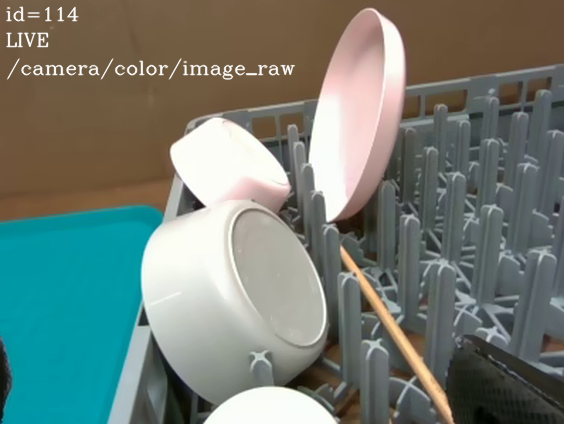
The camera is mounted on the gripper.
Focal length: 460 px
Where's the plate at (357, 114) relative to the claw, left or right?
Right.

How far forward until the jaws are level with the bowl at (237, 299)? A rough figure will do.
Around 10 centimetres.

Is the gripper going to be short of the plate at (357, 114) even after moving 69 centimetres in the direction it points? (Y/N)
N.

